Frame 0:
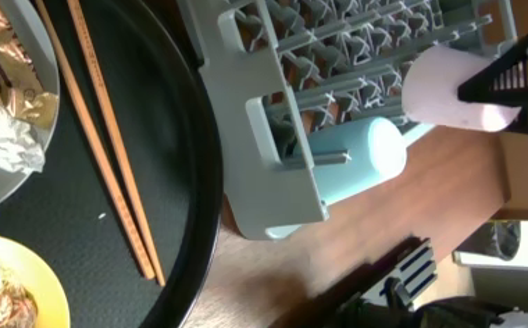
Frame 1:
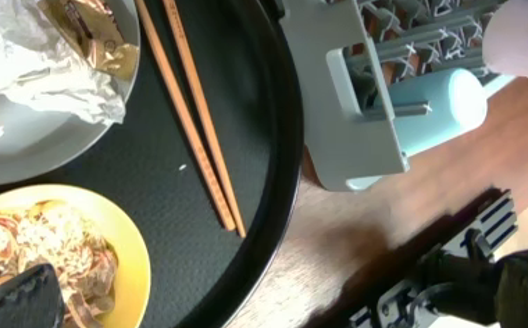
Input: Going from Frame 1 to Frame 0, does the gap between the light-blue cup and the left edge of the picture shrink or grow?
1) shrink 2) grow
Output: 1
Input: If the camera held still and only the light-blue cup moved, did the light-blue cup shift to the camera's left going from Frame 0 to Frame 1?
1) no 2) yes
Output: 1
